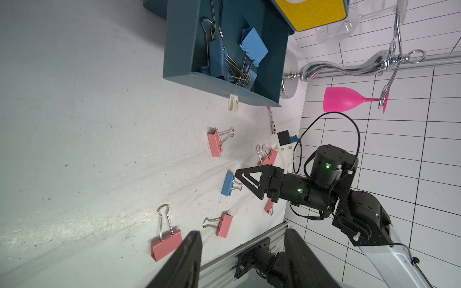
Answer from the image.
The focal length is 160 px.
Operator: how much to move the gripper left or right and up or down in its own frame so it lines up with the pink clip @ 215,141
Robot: The in-plane displacement from the gripper axis to the pink clip @ 215,141 amounts to 4.8 cm to the left and 6.2 cm down.
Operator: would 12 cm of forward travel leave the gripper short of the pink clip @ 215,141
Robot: yes
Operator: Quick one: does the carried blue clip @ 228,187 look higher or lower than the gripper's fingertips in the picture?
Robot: The carried blue clip @ 228,187 is higher in the picture.
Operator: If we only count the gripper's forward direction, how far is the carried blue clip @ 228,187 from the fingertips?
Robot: Approximately 25.4 cm.
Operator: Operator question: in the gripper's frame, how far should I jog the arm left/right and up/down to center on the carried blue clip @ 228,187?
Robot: Move 2.4 cm to the left and 18.4 cm down.
